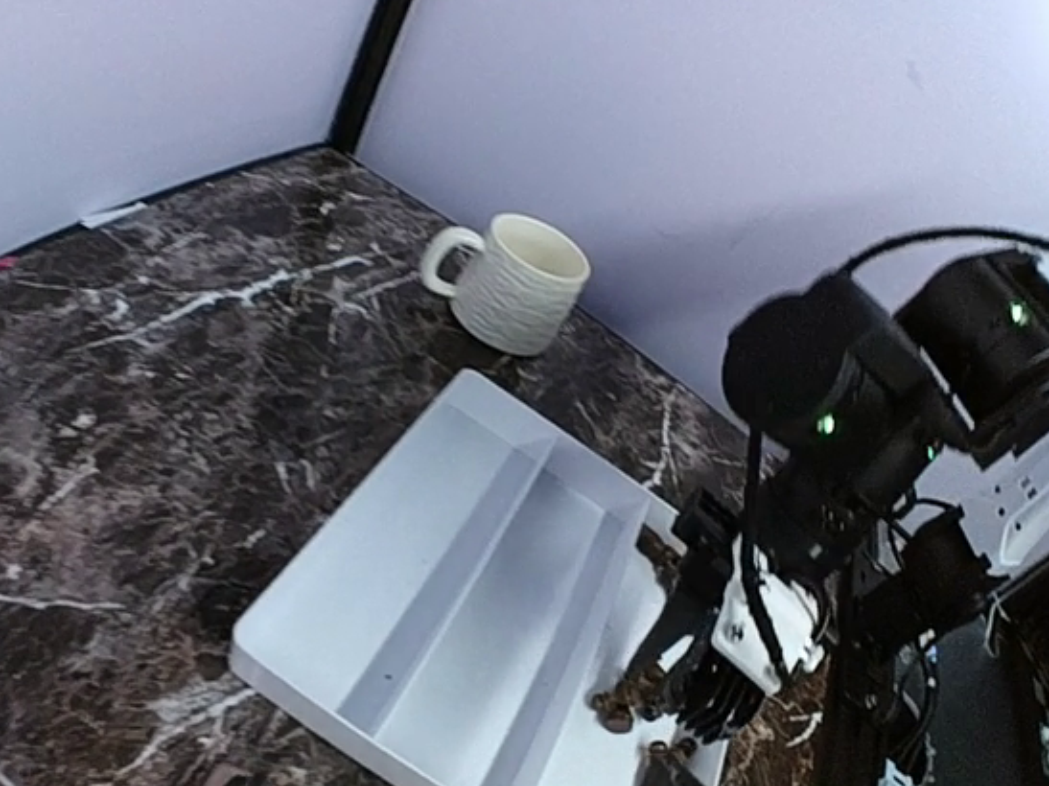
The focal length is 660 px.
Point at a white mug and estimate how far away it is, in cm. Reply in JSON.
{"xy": [512, 296], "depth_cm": 51.4}
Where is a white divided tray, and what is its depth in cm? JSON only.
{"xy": [442, 635], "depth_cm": 35.9}
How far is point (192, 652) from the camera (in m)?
0.303
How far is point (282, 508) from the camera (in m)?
0.378
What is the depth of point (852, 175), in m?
0.506
